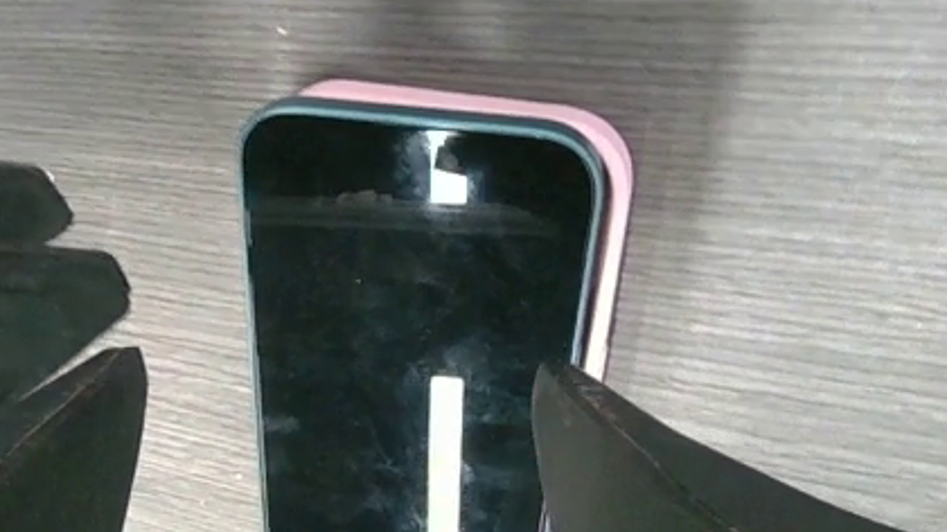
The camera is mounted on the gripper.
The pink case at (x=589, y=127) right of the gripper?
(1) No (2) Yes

(2)

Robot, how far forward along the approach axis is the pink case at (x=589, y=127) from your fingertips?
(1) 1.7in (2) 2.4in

(1)

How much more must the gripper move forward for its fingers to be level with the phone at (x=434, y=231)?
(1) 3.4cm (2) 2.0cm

(1)

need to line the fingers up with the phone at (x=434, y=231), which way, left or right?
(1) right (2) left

(1)

